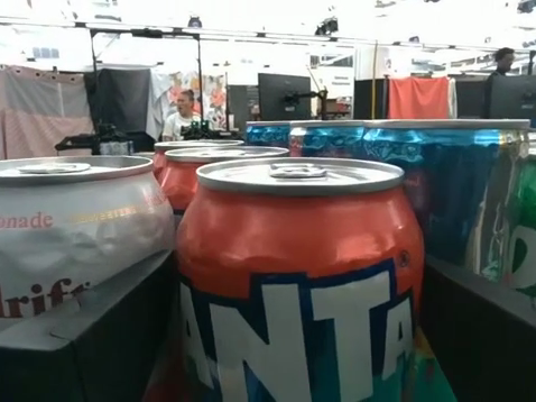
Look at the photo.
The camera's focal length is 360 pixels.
**Question:** Suppose a detector swapped the horizontal pixel positions of the blue can at pixel (435, 189) and the dented white can at pixel (55, 245), with x growing rightward. Would the x-value it gives the blue can at pixel (435, 189) be too large or too small?
**Answer:** too small

**Question:** To grab the dented white can at pixel (55, 245) from the side while staying clear of the blue can at pixel (435, 189), approach from its left or right side, camera's view?
**Answer:** left

